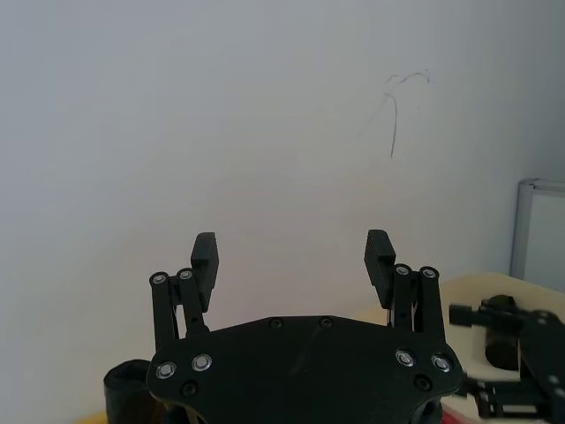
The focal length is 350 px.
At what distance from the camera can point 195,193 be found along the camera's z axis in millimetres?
454

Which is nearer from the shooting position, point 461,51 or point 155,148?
point 155,148

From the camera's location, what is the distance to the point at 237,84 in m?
0.448

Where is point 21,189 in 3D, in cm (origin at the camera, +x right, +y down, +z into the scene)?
(-27.1, -2.5, 35.8)

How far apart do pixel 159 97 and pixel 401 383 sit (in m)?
0.400

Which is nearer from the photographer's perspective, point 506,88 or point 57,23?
point 57,23

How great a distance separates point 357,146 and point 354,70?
0.387 feet

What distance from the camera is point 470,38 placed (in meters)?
0.635

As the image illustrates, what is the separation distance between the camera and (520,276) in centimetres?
81.2

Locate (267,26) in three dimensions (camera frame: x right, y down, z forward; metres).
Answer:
(-0.018, -0.243, 0.450)

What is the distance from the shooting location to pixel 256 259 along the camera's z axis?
51.8 cm

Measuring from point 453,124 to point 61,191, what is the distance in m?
0.661

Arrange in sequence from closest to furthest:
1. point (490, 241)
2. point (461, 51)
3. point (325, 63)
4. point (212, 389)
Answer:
1. point (212, 389)
2. point (325, 63)
3. point (461, 51)
4. point (490, 241)

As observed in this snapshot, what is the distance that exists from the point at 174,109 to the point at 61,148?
0.130m

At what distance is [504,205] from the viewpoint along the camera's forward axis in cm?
80.2

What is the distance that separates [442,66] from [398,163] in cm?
19.1

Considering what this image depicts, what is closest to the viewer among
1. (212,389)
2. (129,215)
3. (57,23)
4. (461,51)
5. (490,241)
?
(212,389)

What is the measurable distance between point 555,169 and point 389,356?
1.045 m

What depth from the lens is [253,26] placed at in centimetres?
44.1

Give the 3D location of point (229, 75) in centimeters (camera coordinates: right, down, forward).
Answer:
(-6.7, -17.5, 44.0)

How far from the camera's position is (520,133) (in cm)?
77.3

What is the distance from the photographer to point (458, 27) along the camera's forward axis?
2.017 ft

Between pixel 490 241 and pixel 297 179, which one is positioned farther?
pixel 490 241
